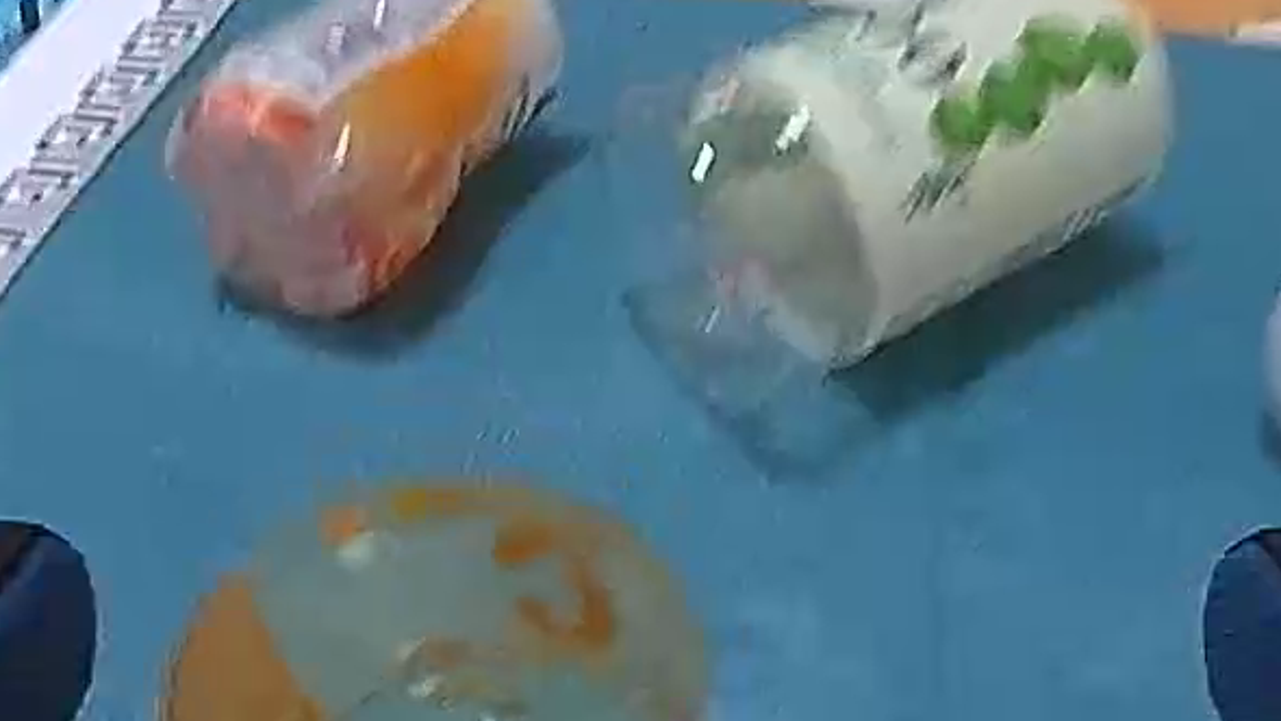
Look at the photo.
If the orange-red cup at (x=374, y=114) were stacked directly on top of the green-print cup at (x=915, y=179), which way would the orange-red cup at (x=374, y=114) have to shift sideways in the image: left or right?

right

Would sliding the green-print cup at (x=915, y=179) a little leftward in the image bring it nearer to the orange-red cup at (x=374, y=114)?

yes

